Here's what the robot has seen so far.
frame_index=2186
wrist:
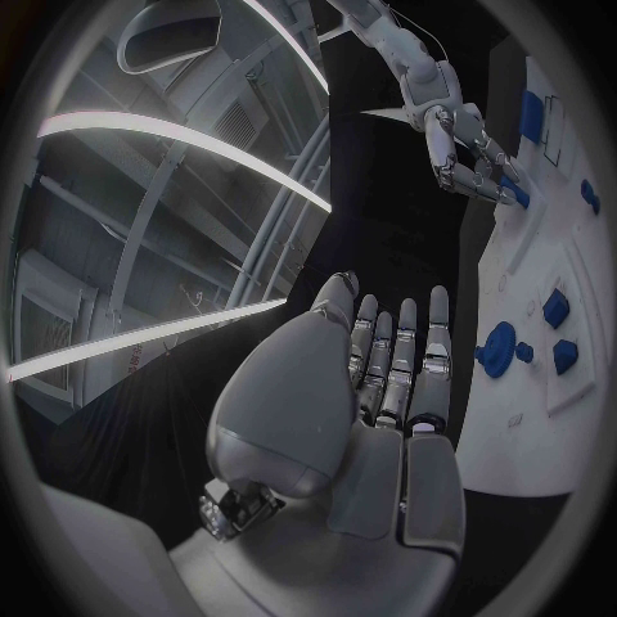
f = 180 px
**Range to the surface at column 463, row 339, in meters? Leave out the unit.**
0.29

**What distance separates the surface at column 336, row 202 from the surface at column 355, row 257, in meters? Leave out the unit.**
0.51

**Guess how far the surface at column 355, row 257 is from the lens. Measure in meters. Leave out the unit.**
1.42

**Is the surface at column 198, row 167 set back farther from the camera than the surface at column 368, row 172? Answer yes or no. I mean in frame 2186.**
Yes

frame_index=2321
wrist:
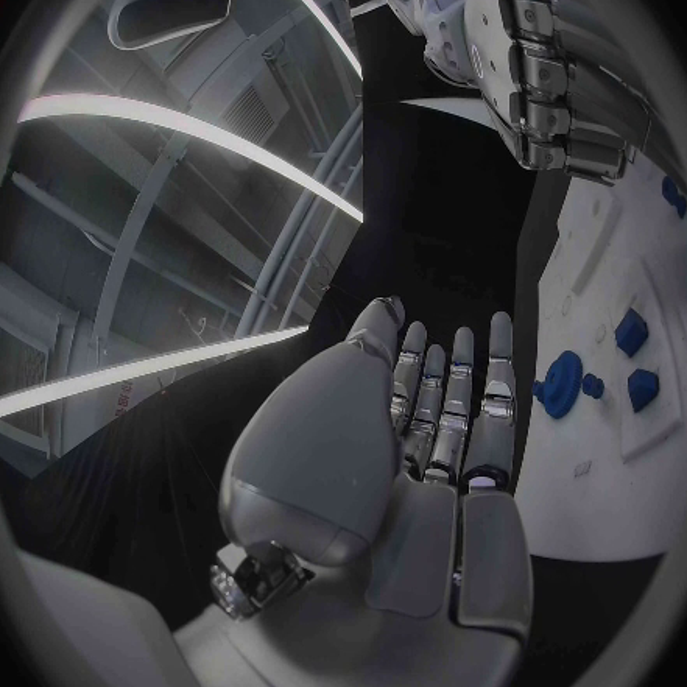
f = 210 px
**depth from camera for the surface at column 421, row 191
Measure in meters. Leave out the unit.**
1.19

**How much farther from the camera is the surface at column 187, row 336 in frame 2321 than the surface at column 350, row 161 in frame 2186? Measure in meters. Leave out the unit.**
0.95

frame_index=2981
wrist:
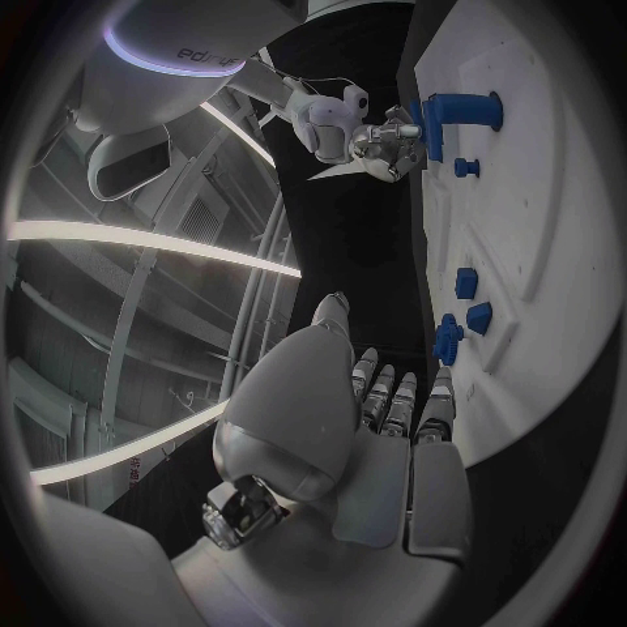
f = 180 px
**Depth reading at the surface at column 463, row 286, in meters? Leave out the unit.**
0.12

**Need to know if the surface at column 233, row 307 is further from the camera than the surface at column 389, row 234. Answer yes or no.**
Yes

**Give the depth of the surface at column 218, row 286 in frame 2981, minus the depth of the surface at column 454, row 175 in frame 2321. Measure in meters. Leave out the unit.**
1.44

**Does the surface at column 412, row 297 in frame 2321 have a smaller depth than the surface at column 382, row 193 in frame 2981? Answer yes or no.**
No

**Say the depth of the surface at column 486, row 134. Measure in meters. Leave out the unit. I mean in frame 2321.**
0.71

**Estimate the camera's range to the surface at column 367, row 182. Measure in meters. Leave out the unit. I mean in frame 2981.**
1.06

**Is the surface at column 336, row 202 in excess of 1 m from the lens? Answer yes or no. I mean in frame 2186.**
Yes

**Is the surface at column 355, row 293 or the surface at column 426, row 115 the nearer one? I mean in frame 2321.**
surface at column 426, row 115

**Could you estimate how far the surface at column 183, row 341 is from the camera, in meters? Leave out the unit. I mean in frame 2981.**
1.99

